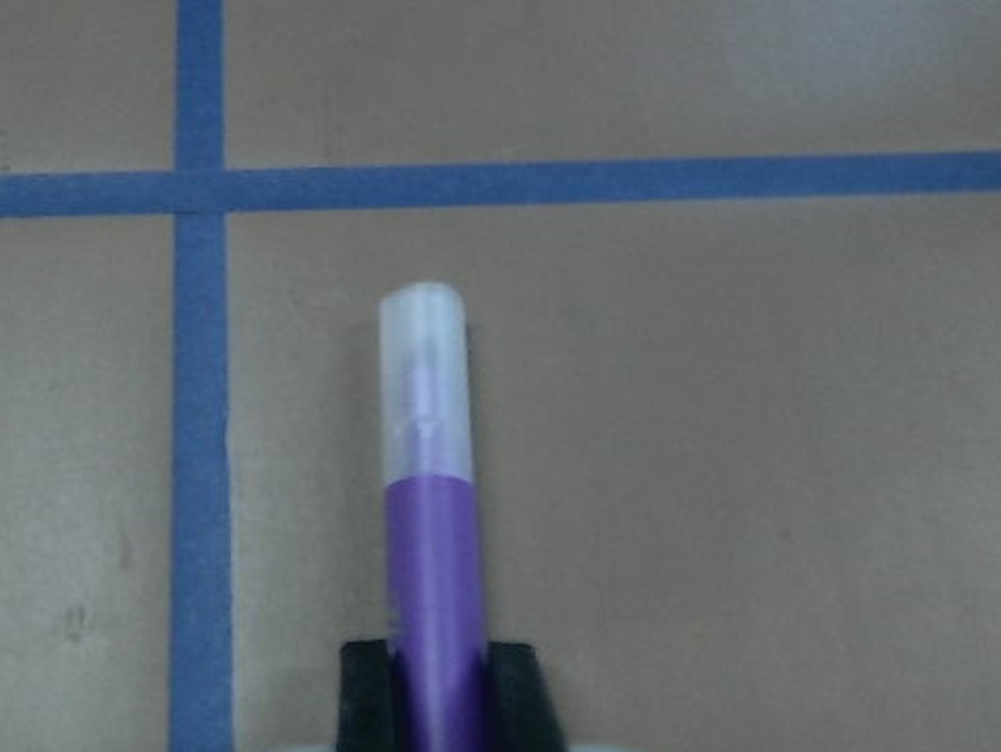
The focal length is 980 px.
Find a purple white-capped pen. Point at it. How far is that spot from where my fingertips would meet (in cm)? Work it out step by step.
Where the fingertips would meet: pixel (447, 692), depth: about 16.0 cm
Purple white-capped pen: pixel (439, 638), depth: about 14.2 cm
Ahead = object depth - fingertip depth = 14.2 - 16.0 = -1.8 cm
Right of the fingertips: about -0.3 cm
Down from the fingertips: about -1.5 cm
Distance = sqrt(ahead^2 + right^2 + down^2) = sqrt((-1.8)^2 + (-0.3)^2 + (-1.5)^2) = 2.4 cm
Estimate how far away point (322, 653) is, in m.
0.161
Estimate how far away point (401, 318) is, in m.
0.178
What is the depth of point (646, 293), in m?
0.192
